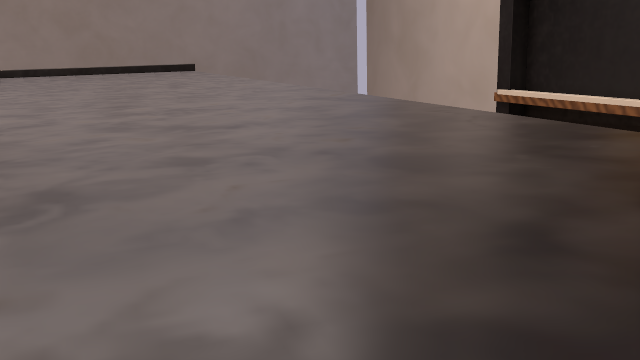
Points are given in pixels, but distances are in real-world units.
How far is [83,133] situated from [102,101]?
27.1 cm

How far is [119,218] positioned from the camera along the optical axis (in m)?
0.170

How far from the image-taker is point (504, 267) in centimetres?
12.5

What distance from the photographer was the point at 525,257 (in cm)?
13.0

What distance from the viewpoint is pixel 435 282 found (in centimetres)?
11.8

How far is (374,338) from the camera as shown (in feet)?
0.314

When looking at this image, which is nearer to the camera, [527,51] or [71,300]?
[71,300]

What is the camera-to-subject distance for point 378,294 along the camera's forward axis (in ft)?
0.370

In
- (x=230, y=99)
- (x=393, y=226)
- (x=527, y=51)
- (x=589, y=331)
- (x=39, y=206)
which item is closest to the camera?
(x=589, y=331)

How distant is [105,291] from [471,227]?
0.299ft

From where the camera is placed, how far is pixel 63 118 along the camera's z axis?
1.489 feet

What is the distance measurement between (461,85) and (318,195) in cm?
363.8

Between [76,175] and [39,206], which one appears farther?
[76,175]

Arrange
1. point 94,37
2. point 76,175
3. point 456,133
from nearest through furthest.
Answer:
point 76,175 → point 456,133 → point 94,37

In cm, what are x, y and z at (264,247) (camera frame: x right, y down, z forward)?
(-1.4, 1.6, 14.2)

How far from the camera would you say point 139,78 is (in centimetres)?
119.6

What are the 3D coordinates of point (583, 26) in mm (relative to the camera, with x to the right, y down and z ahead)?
(933, -543, 2051)

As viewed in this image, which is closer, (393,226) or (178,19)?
(393,226)

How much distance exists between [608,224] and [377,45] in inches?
183.99

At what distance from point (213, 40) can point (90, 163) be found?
21.735ft

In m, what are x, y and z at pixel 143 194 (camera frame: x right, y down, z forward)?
(-0.061, 0.005, 0.199)

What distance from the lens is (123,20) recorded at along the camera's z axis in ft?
20.393

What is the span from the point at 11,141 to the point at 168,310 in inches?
10.88
